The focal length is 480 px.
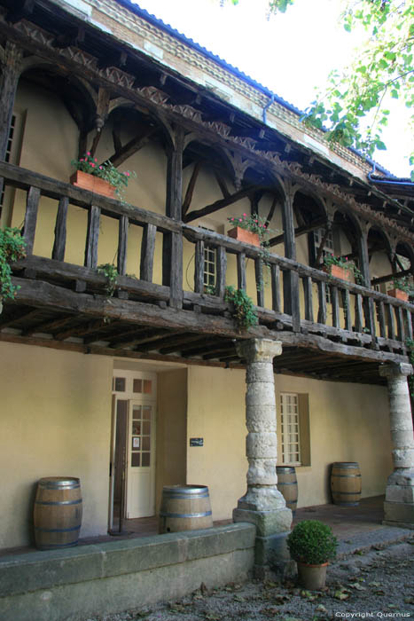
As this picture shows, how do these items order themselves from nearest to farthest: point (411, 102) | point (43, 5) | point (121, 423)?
point (43, 5) < point (411, 102) < point (121, 423)

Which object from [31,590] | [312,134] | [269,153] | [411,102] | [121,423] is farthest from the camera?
[312,134]

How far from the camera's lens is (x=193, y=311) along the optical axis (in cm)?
581

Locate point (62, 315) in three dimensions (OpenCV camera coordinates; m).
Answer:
(-1.69, 0.06, 5.58)

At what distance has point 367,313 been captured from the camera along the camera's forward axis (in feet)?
28.2

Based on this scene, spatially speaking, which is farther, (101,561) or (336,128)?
(336,128)

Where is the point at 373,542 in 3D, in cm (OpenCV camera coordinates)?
(247, 343, 707)

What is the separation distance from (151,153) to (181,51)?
13.3 feet

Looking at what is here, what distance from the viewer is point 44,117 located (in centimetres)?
710

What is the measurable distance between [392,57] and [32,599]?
6826mm

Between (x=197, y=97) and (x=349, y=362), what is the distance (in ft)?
19.0

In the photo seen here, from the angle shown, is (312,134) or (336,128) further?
(312,134)

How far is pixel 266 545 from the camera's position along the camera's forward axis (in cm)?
567

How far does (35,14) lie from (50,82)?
1.93m

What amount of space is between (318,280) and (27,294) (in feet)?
15.7

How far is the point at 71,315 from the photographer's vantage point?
5.47m

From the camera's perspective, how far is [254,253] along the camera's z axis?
6.73 m

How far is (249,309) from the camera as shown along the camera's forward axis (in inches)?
244

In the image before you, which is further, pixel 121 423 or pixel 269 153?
pixel 121 423

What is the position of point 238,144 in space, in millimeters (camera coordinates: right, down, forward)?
(472, -2457, 7059)

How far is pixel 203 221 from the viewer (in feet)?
29.3

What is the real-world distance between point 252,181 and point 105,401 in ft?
16.0

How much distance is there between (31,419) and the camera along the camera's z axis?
659cm
